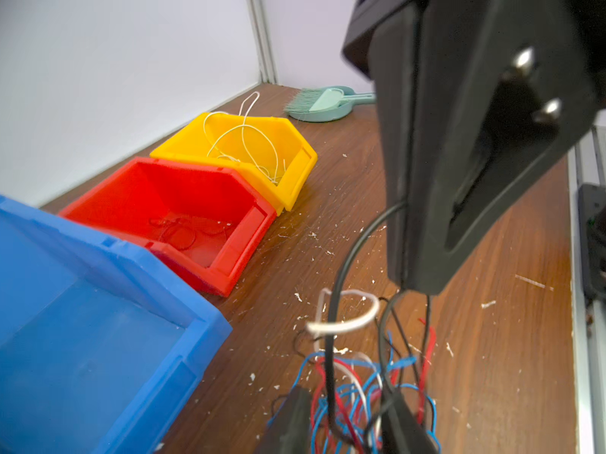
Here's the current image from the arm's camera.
1. To line the hand up with the yellow plastic bin @ (x=187, y=147), how far left or right, and how far up or down? Roughly is fine.
9 inches to the left, 2 inches up
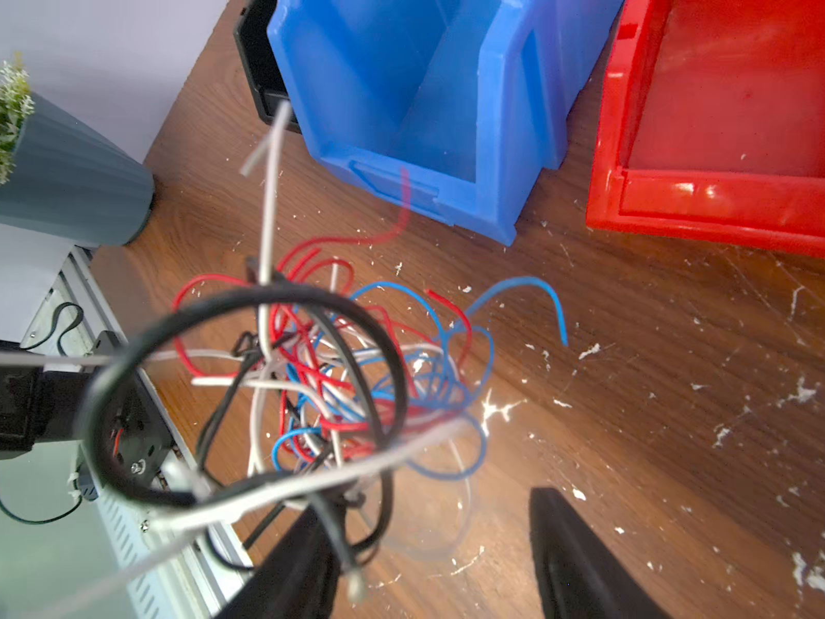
2. To line the hand up with the blue bin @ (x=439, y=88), how far left or right, and how far up or down? Roughly is fine.
0 inches to the right, 4 inches up
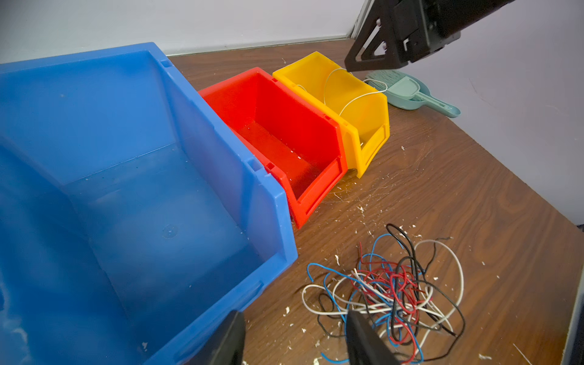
3. To line the hand up with the yellow bin @ (x=363, y=119), how far left or right, and how far up or down? Roughly is fine.
5 inches to the right, 2 inches up
